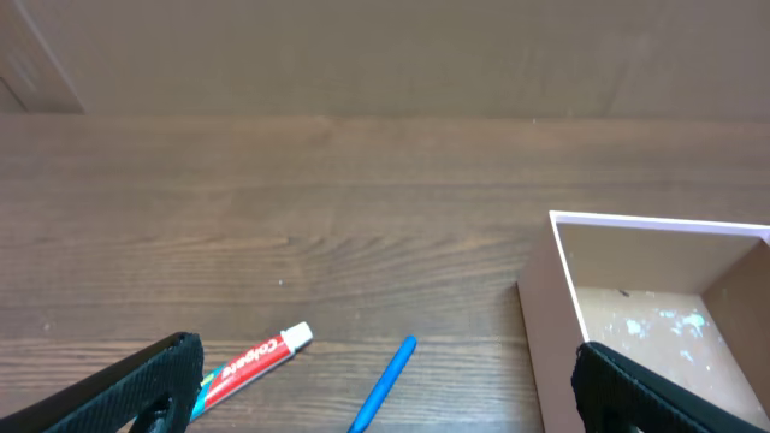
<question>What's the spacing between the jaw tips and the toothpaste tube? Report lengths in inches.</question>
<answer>approx. 10.4 in</answer>
